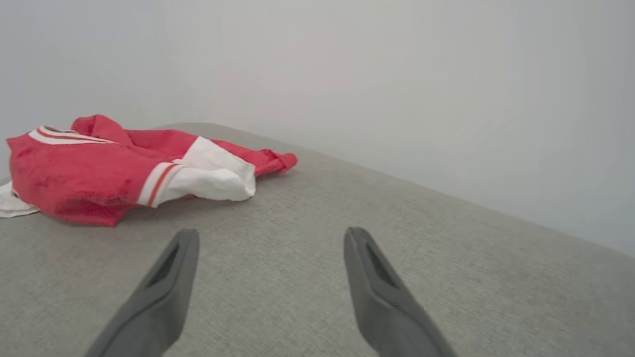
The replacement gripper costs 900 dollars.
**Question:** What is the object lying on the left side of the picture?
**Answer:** It is a crumpled red and white garment.

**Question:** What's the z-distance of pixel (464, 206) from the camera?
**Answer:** It's roughly 14.1 in from the lens.

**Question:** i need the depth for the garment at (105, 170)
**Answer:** Its depth is about 10.4 in.

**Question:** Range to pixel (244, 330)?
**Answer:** Its depth is about 8.4 in.

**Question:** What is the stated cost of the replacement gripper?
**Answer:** The replacement gripper costs 900 dollars.

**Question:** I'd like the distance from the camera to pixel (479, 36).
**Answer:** It's about 16.7 in away.

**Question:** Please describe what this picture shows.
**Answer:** A crumpled red and white garment lies on a grey surface in front of a plain whitish background, with two dark gripper fingers visible in the foreground.

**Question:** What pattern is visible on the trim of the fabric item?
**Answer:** Stripes

